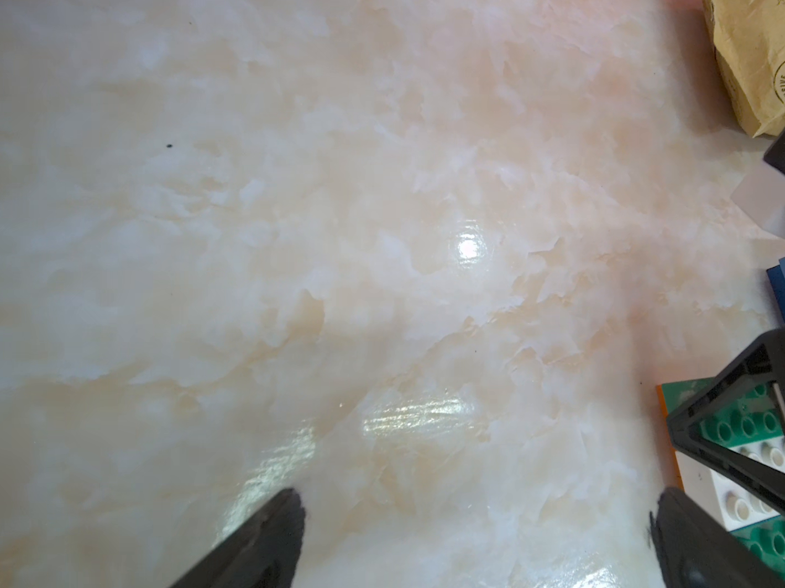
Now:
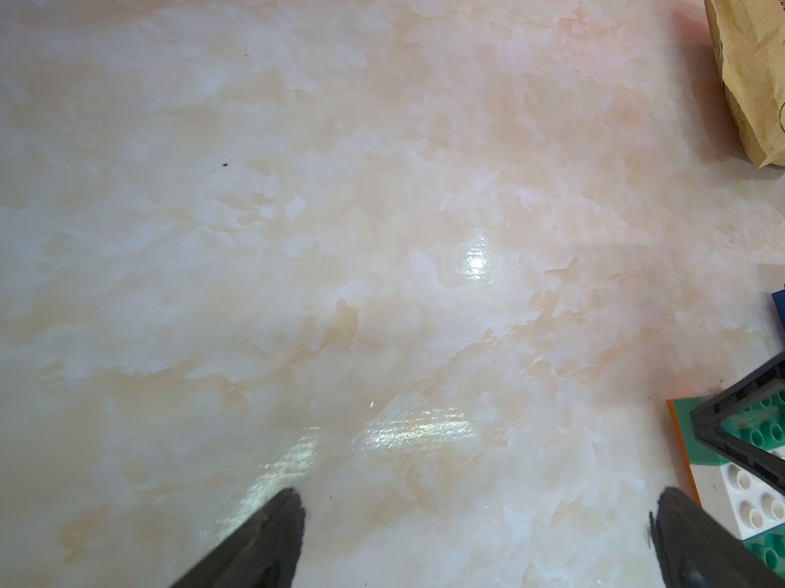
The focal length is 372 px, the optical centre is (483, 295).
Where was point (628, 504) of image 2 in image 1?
[620, 495]
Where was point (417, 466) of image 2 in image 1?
[392, 467]
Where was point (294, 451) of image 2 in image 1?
[257, 457]
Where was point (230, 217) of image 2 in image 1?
[176, 203]
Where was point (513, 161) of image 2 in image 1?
[492, 136]
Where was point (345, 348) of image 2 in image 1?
[310, 343]
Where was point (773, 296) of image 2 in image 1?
[768, 272]
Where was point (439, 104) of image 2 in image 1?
[410, 75]
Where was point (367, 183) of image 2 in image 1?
[332, 163]
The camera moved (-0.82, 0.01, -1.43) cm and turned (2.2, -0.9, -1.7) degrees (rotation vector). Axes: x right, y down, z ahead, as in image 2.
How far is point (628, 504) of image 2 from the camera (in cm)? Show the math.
In image 1: (620, 495)
Lens distortion: small, but non-square pixels can throw off triangulation
Estimated depth: about 20.5 cm
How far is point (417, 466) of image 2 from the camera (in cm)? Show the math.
In image 1: (392, 467)
Lens distortion: small, but non-square pixels can throw off triangulation
Estimated depth: about 17.6 cm
